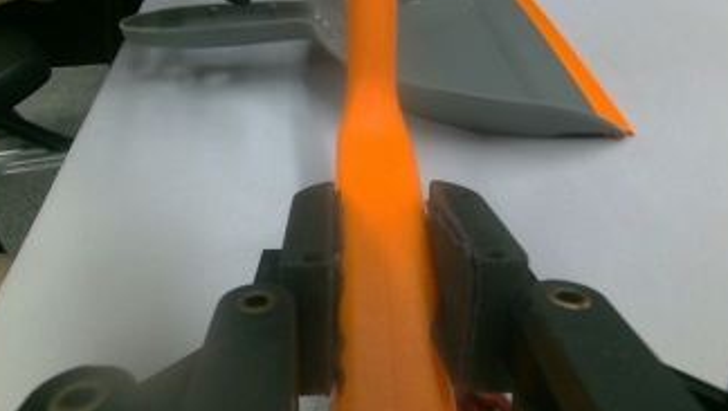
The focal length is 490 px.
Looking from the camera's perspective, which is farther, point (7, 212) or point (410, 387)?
point (7, 212)

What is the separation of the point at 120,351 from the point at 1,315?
56 millimetres

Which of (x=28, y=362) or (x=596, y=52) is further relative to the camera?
(x=596, y=52)

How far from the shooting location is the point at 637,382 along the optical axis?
5.6 centimetres

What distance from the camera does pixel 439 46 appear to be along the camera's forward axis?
295mm

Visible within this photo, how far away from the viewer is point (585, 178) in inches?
8.57

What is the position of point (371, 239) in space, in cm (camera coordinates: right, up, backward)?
(0.1, -0.7, -9.5)

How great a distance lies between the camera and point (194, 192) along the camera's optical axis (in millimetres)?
221

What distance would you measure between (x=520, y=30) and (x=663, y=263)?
170 mm

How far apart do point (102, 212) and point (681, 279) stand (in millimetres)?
236

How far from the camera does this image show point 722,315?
0.560 ft

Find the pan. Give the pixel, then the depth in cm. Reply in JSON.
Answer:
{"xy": [470, 50], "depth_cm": 29.0}

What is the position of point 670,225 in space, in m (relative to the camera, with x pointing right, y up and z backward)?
(0.120, -0.008, -0.198)

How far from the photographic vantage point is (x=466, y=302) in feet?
0.26

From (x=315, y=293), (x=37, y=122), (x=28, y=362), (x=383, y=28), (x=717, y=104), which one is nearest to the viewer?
(x=315, y=293)

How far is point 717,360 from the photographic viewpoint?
6.29 inches

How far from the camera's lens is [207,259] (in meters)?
0.19

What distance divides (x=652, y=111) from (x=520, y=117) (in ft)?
0.25
